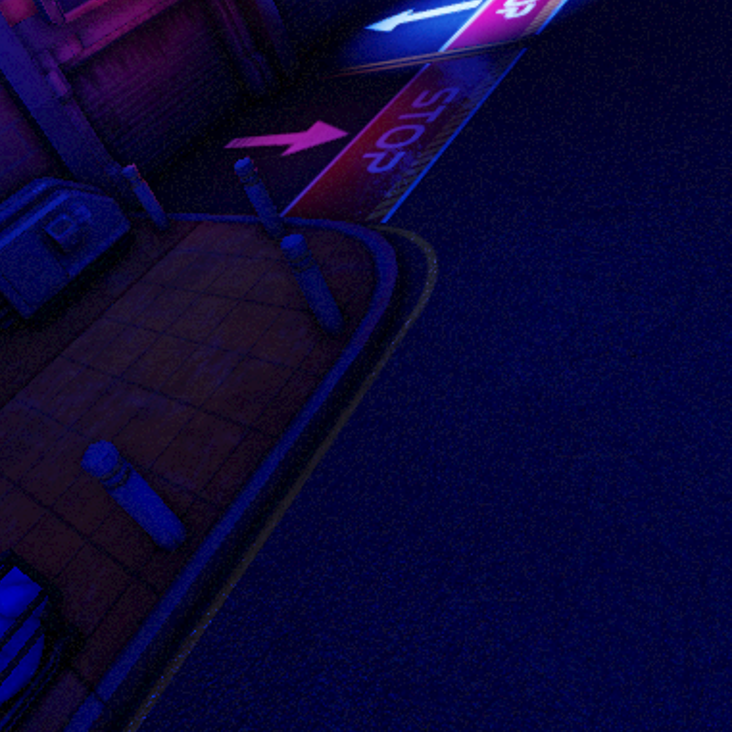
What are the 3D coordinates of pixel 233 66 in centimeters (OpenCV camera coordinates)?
(-285, -643, 1214)

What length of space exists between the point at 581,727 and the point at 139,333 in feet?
18.3

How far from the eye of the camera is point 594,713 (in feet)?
11.3

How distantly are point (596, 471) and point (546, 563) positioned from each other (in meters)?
0.71

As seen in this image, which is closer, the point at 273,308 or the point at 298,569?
the point at 298,569

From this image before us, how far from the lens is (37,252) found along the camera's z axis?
7630mm

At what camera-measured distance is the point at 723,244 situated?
528 cm

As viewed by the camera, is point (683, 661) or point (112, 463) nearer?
point (683, 661)

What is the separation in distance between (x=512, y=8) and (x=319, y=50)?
464 centimetres

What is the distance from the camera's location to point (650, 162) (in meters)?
6.36

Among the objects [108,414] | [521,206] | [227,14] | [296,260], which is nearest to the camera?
[296,260]

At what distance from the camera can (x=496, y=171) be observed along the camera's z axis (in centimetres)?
721

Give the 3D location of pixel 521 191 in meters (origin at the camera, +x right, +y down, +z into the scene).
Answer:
(1.68, -1.96, 6.76)

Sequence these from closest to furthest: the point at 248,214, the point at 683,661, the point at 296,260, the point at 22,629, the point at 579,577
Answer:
1. the point at 683,661
2. the point at 579,577
3. the point at 22,629
4. the point at 296,260
5. the point at 248,214

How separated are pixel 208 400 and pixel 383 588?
2.46 meters

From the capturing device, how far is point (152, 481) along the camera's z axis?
5.27 metres

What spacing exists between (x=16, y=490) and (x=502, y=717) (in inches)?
182

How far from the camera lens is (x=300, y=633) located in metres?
4.20

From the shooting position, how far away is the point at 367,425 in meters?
5.19

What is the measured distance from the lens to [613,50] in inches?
329

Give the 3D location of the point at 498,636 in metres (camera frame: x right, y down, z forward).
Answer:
(0.71, 1.48, 3.82)

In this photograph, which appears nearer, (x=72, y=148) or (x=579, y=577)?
(x=579, y=577)

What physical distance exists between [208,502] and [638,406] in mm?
3221
